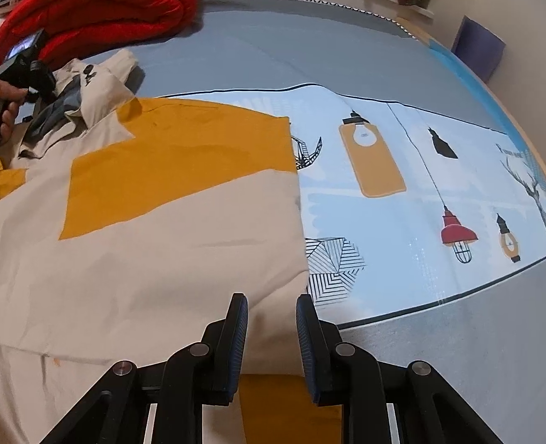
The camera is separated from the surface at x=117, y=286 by eighteen centimetres.
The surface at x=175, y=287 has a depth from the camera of eighteen centimetres.
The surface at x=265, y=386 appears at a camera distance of fifteen centimetres.
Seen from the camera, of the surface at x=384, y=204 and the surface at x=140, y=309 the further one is the surface at x=384, y=204.
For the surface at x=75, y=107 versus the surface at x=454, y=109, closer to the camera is the surface at x=75, y=107.
